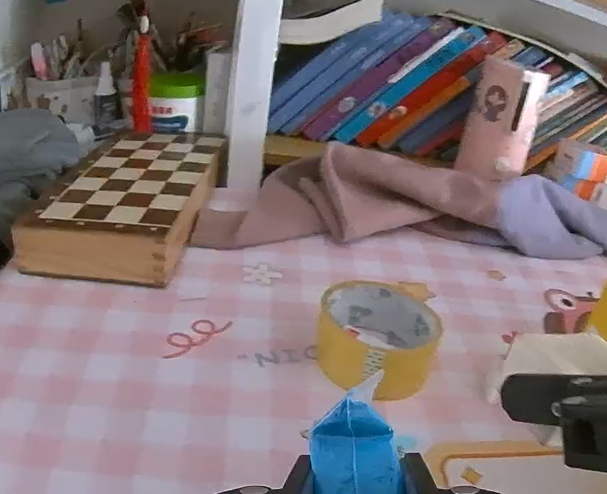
Measure the straight-line distance from pixel 8,15 to pixel 457,154. No need to be exact. Tell me briefly. -> Taking depth into account, pixel 8,15 and pixel 457,154 are 71 centimeters apart.
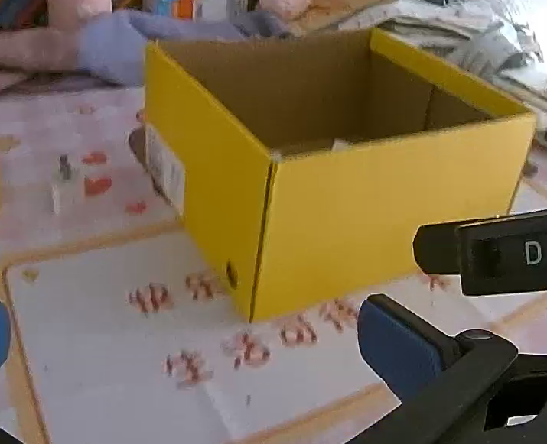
Measure the straight-line distance from pixel 28,165 to pixel 106,37. No need to be exact. Tell me briefly. -> Taking depth into account, pixel 28,165 and pixel 106,37 are 23 centimeters apart.
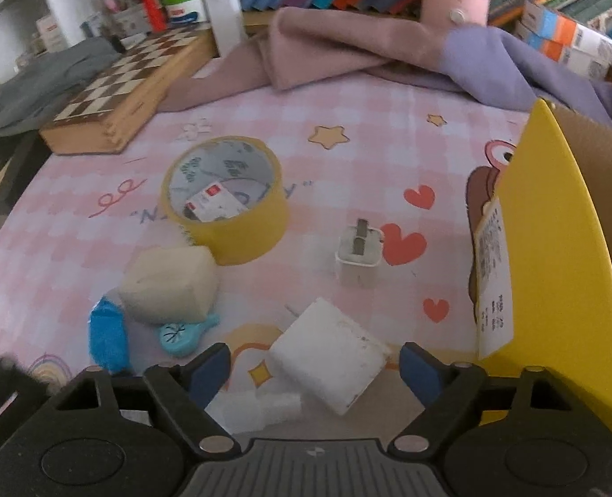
Measure the straight-line distance from pixel 132,18 to pixel 189,200. No need to be exact. Tell me briefly. -> Taking depth into account, pixel 132,18 and pixel 189,200 are 59 centimeters apart.
